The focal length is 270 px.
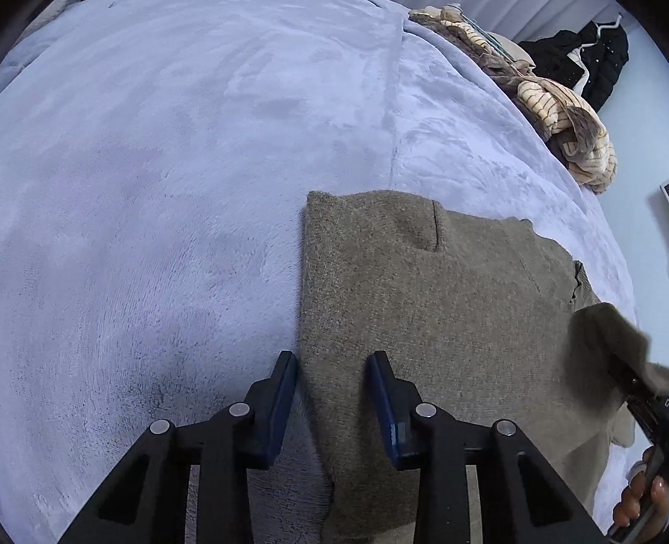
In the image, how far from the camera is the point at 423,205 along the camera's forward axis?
0.16 m

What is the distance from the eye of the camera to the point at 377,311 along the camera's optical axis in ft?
0.40

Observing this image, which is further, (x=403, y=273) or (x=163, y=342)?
(x=403, y=273)

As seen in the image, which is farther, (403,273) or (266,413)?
(403,273)

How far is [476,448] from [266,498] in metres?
0.08

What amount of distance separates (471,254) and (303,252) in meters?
0.11

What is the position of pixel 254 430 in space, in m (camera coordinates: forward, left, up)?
(0.067, 0.024, -0.047)

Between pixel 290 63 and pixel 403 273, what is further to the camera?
pixel 290 63

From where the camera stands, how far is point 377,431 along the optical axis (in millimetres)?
98

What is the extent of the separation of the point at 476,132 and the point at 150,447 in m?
0.36

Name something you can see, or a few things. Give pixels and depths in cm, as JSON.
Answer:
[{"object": "lavender blanket", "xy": [156, 188], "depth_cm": 10.8}]

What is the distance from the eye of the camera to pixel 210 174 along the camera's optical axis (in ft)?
0.40

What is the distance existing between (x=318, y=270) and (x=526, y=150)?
0.37 metres

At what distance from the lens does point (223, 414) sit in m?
0.07

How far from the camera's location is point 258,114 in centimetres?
14.5

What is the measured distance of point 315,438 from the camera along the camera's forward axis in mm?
95

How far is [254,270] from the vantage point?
0.393 feet

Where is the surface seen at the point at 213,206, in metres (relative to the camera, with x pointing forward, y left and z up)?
(0.120, 0.059, 0.033)
